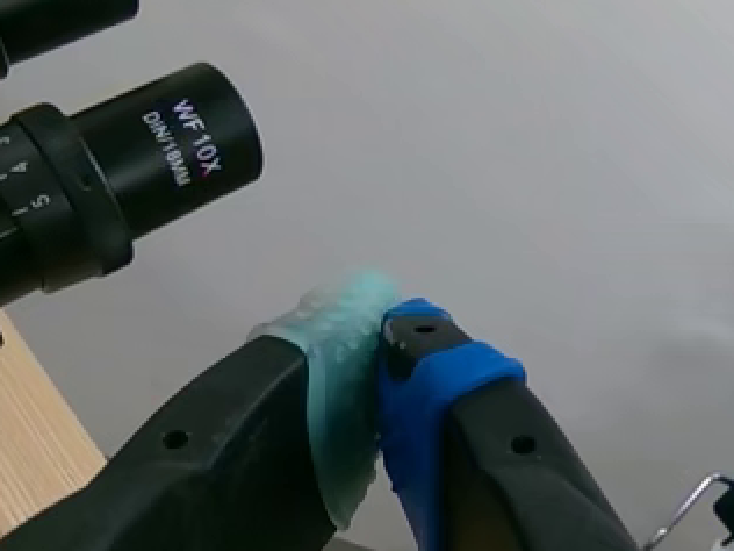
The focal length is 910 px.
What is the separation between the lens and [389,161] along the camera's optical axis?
1104mm

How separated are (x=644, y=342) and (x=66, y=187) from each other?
1.171m

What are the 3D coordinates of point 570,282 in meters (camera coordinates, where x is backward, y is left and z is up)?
(-1.198, -0.273, -0.009)

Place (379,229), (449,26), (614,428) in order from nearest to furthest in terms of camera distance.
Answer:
(449,26) → (379,229) → (614,428)

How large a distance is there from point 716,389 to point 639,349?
14.9 centimetres

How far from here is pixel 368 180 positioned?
3.677 ft

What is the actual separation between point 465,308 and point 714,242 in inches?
13.38

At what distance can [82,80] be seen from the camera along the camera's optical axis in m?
1.062

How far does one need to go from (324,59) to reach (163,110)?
2.842ft

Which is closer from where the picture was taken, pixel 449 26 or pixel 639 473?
pixel 449 26

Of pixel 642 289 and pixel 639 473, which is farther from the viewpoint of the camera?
pixel 639 473

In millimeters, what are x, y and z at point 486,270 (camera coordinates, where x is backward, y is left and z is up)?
(-1193, -159, 6)

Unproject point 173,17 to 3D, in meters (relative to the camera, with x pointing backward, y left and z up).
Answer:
(-1.014, 0.205, 0.276)

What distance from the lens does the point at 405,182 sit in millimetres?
1121

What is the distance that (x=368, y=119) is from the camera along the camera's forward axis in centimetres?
107.4

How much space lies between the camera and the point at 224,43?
1.029 m

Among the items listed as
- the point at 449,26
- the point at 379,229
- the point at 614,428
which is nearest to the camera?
the point at 449,26

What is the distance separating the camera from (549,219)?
3.755 ft

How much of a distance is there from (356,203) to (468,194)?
13.8 cm

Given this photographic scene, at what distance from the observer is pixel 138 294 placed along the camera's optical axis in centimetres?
123.6

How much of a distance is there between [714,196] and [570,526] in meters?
1.128

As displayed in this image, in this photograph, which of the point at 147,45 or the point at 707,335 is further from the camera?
the point at 707,335

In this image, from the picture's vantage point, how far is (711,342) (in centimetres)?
124.9
